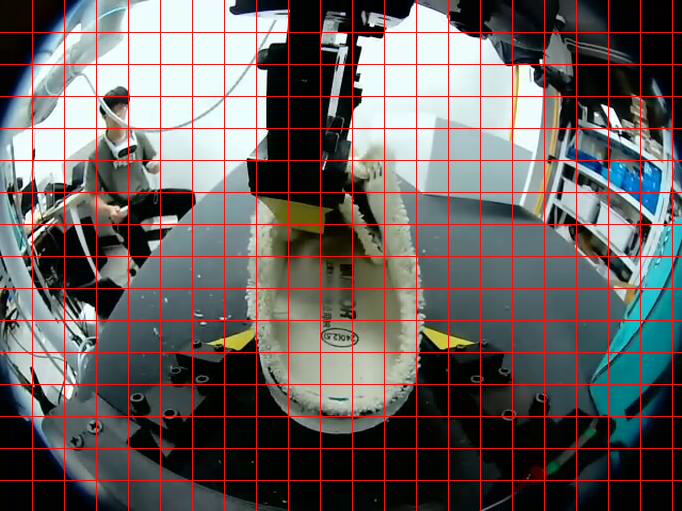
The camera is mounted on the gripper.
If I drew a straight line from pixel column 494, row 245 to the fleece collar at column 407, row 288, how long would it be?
Approx. 22.1cm
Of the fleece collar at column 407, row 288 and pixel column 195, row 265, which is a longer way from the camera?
Pixel column 195, row 265
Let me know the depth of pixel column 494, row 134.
Approx. 130.5cm
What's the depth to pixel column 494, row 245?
Approx. 23.8cm
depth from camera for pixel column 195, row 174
Approx. 129.6cm
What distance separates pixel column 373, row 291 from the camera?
Approx. 12.6cm
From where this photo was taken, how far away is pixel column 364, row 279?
Approx. 13.5cm
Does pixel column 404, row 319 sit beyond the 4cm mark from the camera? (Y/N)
Y
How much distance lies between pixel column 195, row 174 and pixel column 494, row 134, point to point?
Approx. 229.1cm
